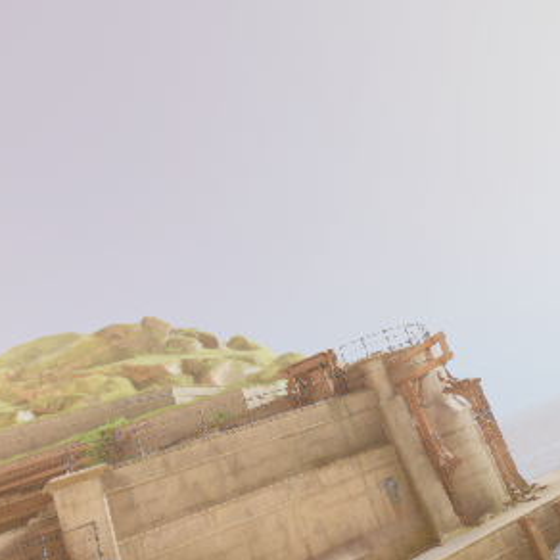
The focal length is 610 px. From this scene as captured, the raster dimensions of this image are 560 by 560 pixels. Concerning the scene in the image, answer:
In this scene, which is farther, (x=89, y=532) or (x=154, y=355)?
(x=154, y=355)

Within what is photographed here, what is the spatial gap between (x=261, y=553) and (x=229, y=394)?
953cm

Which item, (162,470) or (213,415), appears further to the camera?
(213,415)

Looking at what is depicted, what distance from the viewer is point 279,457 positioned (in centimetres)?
2096

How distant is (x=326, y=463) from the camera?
21.5 meters

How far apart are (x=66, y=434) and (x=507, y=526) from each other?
61.2 ft

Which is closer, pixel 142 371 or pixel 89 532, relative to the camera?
pixel 89 532

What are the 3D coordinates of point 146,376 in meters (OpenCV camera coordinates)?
(-7.56, 5.81, 37.46)

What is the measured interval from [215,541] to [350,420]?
6.34m

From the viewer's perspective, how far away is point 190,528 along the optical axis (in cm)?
1886

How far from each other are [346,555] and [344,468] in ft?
9.10

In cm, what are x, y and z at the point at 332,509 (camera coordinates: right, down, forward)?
(191, 775, 2063)

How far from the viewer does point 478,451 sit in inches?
926

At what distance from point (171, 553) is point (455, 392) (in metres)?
12.4

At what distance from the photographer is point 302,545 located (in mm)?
19760

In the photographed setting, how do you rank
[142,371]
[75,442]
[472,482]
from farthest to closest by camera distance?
[142,371]
[75,442]
[472,482]

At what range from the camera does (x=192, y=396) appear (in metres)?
31.1

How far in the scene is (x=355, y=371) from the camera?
24.5 metres

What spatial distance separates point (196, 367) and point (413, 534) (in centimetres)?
2038

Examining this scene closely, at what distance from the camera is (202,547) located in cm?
1873

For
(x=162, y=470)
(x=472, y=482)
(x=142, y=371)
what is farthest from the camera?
(x=142, y=371)

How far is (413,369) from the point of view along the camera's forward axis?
960 inches

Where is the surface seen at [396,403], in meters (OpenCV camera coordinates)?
(4.56, 4.78, 23.09)
